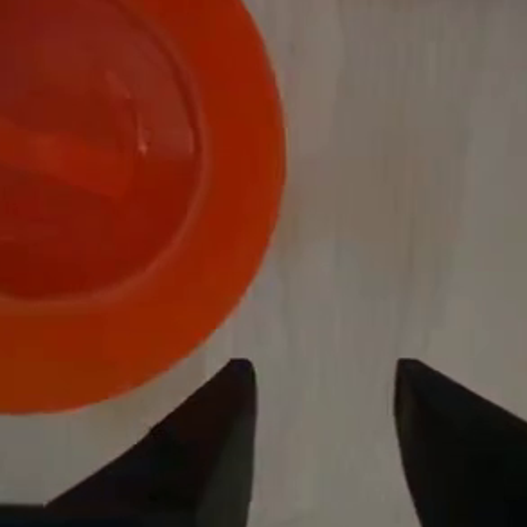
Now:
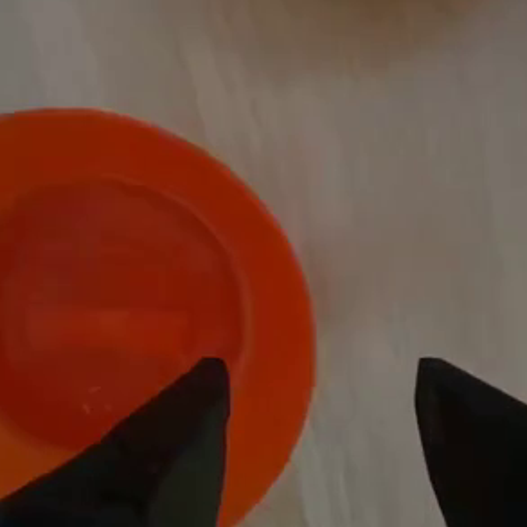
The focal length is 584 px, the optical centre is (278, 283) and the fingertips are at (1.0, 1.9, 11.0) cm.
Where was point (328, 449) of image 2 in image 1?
[243, 344]
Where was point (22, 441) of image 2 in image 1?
out of view
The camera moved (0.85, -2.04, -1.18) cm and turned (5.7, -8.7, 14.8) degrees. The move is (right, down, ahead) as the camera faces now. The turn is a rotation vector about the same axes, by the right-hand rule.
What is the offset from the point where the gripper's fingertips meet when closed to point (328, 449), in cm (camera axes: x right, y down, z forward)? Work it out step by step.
Match in image 1: (243, 344)
Lens distortion: small
Without the rotation = (243, 344) rotated by (-5.7, 8.7, -14.8) degrees = (356, 399)
Disparity in y = 399 − 449 = -50 px
Pixels from centre = 399 − 283 = 116 px
Depth = (focal length × move down − pixels from centre × move ahead) / disparity = (584 × (-2.04) − 116 × (-1.18)) / (-50) = (-1191.36 − (-136.88)) / (-50) = -1054.48 / (-50) = 21.1 cm
Right of the camera = (x − centre x) × depth / focal length = (328 − 278) × 21.1 / 584 = 1.8 cm
Down from the camera = (y − centre y) × depth / focal length = (449 − 283) × 21.1 / 584 = 6.0 cm
Offset = (right, down, depth) − fingertips = (1.8, 6.0, 21.1) − (1.0, 1.9, 11.0) = (0.8, 4.1, 10.1) cm
Between the fingers? no
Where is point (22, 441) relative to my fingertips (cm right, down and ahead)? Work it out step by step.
Match in image 1: out of view, so can't triangulate
Estimated depth ≈ 18.5 cm
Right of the camera = (x − centre x) × depth / focal length = (22 − 278) × 18.5 / 584 = -8.1 cm
Down from the camera = (y − centre y) × depth / focal length = (441 − 283) × 18.5 / 584 = 5.0 cm
Offset = (right, down, depth) − fingertips = (-8.1, 5.0, 18.5) − (1.0, 1.9, 11.0) = (-9.1, 3.1, 7.5) cm
Between the fingers? no
